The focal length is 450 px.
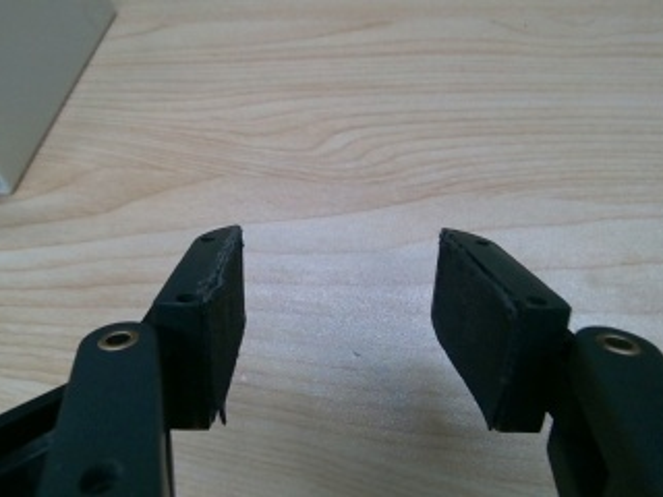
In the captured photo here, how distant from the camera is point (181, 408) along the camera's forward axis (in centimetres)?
7.5

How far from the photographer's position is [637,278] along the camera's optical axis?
0.433ft

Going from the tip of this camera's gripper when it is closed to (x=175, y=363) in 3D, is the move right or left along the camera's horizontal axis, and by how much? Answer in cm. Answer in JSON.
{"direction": "left", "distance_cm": 2.8}

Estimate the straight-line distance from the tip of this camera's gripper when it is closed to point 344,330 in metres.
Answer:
0.026

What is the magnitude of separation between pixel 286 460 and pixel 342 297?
4.8 centimetres

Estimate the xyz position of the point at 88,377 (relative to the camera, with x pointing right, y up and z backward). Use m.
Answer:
(-0.034, -0.018, -0.060)

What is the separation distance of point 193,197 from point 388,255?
7.5 centimetres

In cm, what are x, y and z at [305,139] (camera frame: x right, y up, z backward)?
(-1.0, 4.2, -17.3)

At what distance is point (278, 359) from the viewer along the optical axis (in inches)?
5.07

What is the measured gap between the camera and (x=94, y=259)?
154mm

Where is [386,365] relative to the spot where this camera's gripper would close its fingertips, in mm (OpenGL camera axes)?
(13, -26, -13)

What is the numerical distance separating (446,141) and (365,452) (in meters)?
0.109

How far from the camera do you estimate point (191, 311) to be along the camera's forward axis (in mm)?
71

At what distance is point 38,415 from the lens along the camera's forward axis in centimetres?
6.4

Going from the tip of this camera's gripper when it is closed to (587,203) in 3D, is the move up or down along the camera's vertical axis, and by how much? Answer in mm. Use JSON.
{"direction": "up", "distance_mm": 21}

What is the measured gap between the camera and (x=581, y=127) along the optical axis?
16.3 centimetres

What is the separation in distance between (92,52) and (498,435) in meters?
0.239

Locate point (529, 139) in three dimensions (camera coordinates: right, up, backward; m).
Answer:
(0.069, 0.038, -0.163)

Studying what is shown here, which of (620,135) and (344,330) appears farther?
(620,135)

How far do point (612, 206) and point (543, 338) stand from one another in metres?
0.097

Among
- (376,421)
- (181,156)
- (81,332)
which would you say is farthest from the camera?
(181,156)

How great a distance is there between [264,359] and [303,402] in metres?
0.017

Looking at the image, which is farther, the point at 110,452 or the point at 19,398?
the point at 19,398

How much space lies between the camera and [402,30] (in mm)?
202

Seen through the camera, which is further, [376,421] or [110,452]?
[376,421]

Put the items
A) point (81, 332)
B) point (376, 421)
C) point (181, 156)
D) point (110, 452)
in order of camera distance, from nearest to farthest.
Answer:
point (110, 452)
point (376, 421)
point (81, 332)
point (181, 156)

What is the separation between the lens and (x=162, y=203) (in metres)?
0.164
